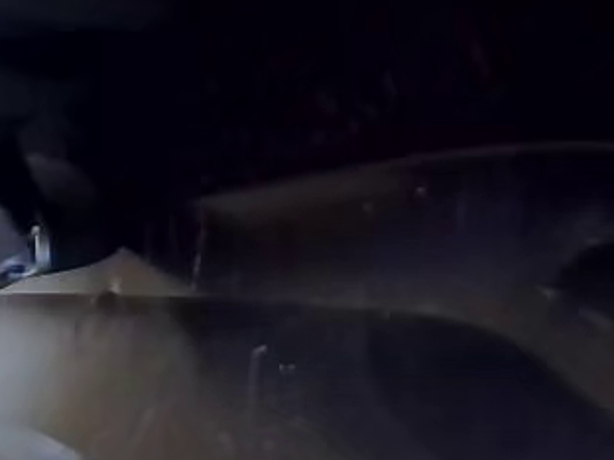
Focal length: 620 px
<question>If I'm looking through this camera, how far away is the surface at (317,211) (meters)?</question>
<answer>0.094</answer>
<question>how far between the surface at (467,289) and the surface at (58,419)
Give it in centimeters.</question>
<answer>6.8</answer>
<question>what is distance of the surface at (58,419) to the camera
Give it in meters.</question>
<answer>0.098</answer>
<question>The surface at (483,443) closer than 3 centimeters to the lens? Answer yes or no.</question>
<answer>no</answer>
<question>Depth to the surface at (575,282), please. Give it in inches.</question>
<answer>2.7</answer>
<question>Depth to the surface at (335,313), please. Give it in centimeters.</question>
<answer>8.3</answer>
